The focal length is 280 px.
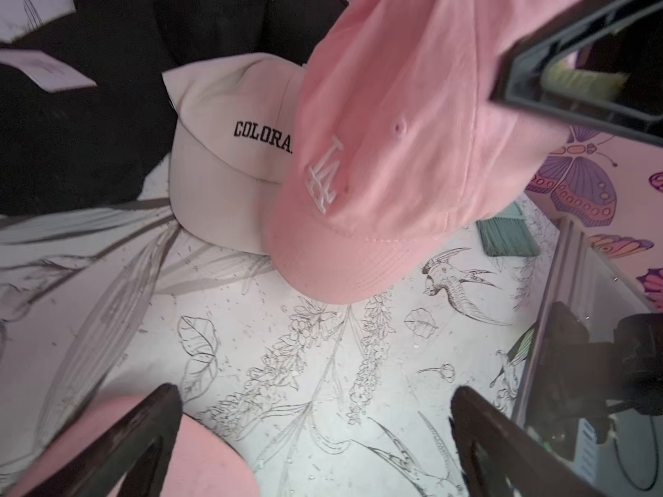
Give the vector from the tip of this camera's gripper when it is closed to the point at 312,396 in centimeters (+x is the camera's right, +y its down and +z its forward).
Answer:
(-1.4, 8.3, 17.1)

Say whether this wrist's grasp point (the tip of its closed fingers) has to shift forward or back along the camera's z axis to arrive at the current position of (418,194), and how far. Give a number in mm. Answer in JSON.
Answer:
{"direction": "forward", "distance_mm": 30}

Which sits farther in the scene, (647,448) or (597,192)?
(597,192)

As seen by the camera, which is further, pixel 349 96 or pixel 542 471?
pixel 349 96

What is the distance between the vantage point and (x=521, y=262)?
475 millimetres

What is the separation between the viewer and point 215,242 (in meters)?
0.27

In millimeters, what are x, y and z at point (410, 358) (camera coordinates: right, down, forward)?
(89, 118, 326)

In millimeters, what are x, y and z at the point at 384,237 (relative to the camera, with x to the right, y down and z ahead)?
(27, -6, 146)

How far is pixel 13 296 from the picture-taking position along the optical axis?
0.649ft

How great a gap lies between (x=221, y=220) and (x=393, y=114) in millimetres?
206

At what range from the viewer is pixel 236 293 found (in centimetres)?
26.8

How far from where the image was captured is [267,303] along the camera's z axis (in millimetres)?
277

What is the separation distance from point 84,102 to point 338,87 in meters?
0.22

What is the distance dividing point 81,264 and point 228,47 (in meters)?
0.25

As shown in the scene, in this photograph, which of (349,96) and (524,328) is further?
(524,328)

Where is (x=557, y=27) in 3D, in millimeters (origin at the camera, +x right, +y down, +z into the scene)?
(74, -68, 94)

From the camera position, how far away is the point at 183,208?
0.867ft

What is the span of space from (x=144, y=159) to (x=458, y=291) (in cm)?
40.1

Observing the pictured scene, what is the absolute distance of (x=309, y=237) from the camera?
16.5cm

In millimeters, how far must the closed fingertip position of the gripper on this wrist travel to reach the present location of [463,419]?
50

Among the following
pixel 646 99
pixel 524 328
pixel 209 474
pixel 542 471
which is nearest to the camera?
pixel 542 471

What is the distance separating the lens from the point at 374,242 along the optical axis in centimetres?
15.1

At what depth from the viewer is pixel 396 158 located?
0.396 feet

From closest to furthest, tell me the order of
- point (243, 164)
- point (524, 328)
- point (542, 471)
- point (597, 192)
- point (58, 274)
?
point (542, 471) < point (58, 274) < point (243, 164) < point (524, 328) < point (597, 192)

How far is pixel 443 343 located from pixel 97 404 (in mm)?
346

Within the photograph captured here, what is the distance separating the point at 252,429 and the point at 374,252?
0.614 ft

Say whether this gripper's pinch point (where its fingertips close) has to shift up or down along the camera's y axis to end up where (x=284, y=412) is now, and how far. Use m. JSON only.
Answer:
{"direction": "down", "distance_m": 0.090}
